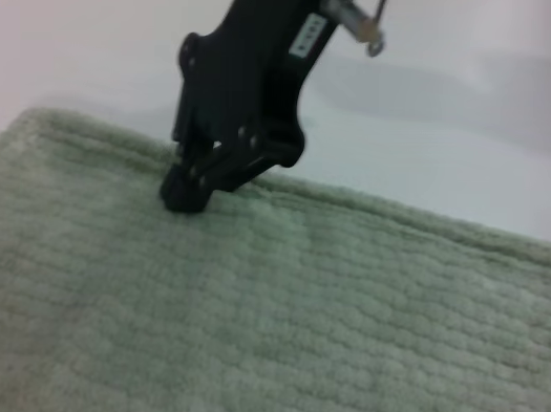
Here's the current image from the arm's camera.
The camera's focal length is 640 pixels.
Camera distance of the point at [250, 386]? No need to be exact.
Approximately 25 centimetres.
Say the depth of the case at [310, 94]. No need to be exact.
The camera can't see the case from here.
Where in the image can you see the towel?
[234, 350]
